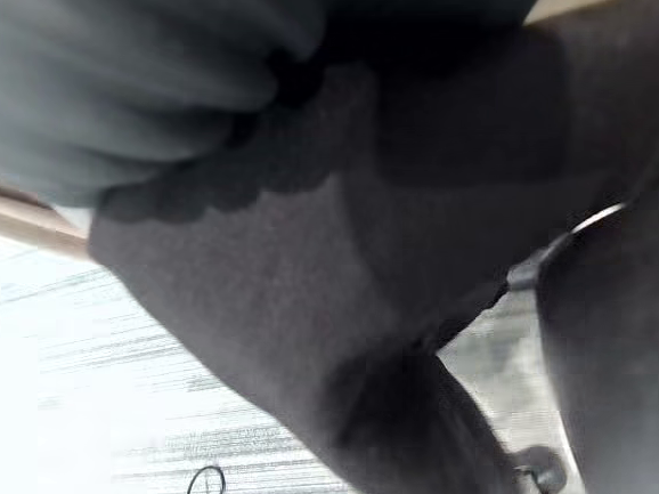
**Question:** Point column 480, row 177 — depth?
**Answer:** about 0.069 meters

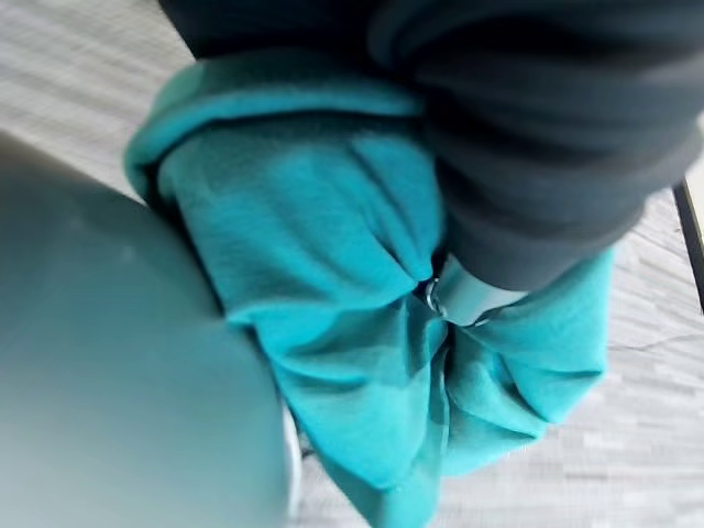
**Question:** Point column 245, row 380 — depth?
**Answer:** about 0.097 meters

